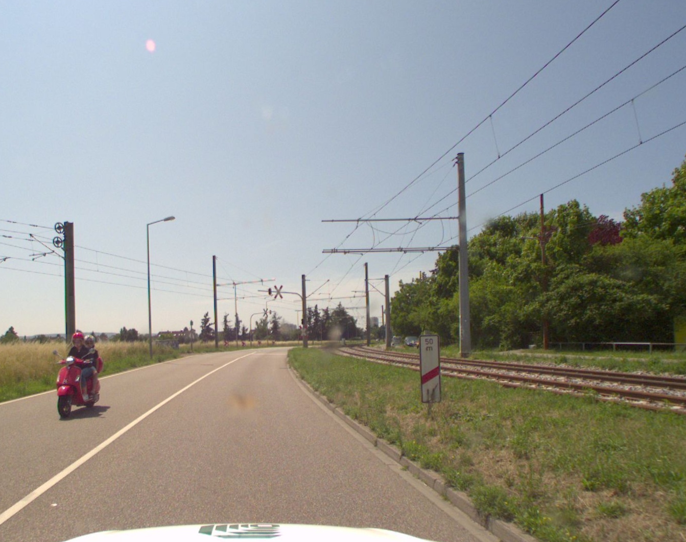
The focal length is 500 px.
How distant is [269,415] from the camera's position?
9.18 m

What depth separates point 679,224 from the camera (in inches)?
1415

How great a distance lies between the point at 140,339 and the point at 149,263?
15291mm

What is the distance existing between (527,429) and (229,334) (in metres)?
53.2

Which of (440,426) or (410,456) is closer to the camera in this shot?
(410,456)

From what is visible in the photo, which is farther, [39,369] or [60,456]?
[39,369]

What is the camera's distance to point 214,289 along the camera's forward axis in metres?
54.8

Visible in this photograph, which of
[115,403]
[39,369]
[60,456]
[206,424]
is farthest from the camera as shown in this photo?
[39,369]

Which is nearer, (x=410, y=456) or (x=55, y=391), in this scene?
(x=410, y=456)

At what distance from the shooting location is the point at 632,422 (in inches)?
216

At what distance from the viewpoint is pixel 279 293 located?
46.1 meters

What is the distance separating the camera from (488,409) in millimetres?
7117

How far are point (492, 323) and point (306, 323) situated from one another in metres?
16.8

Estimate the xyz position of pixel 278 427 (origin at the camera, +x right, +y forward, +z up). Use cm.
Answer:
(-111, 802, -258)

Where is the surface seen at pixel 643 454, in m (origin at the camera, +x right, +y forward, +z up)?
(2.36, 4.52, -1.50)

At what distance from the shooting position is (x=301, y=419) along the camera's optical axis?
29.2 feet

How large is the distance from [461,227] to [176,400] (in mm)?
21524

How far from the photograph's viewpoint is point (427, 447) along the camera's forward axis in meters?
5.96

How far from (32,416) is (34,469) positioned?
165 inches

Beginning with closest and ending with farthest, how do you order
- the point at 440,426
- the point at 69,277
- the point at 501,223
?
the point at 440,426 → the point at 69,277 → the point at 501,223

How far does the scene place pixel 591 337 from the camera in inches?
1335

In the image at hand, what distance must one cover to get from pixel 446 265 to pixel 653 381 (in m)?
38.8

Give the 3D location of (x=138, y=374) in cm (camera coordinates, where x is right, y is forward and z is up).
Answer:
(-831, 1854, -406)
